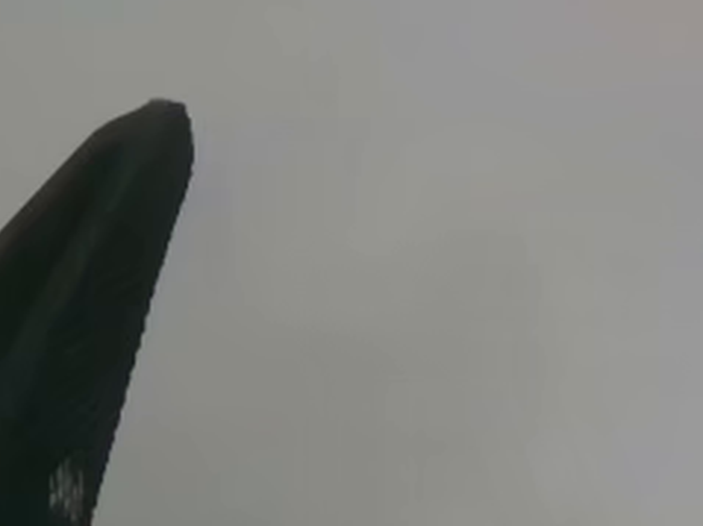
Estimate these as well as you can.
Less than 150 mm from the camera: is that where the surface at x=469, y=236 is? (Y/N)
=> N
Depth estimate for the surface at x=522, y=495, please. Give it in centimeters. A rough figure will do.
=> Around 25 cm
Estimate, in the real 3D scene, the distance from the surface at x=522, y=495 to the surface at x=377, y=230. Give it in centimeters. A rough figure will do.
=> Around 10 cm
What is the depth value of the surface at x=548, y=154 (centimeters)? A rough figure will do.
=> Around 33 cm
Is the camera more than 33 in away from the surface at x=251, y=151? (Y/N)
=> N
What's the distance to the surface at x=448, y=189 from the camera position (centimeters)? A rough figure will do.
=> Around 32 cm
